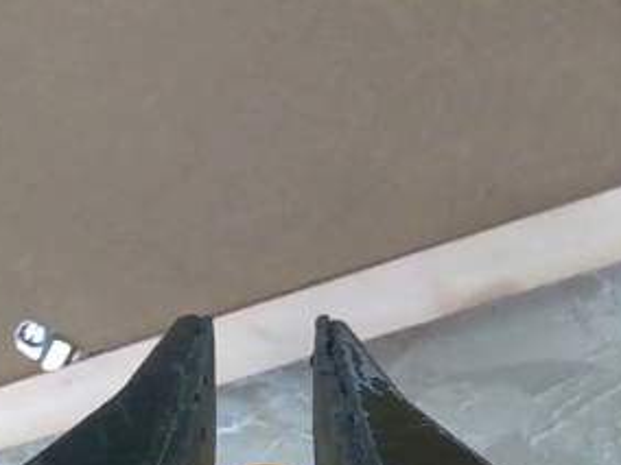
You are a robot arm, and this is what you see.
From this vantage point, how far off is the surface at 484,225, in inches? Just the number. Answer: 8.7
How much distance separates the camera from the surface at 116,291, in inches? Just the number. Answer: 9.4
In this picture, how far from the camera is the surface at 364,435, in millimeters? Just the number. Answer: 96
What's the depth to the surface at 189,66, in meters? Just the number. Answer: 0.232
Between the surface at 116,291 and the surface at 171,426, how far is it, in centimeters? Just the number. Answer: 14.4
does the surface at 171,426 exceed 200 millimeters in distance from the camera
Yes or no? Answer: no
